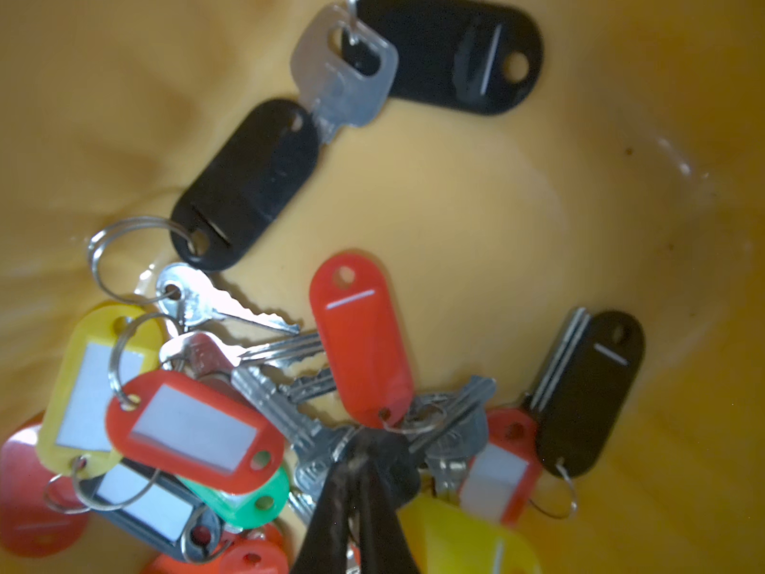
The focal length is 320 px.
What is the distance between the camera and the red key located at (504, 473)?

That's 95 millimetres.

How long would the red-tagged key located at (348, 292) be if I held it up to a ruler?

My estimate is 47 millimetres.

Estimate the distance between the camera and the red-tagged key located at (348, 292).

About 89 millimetres from the camera.

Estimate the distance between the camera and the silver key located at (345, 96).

I'd estimate 81 millimetres.

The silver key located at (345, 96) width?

The silver key located at (345, 96): about 25 millimetres.

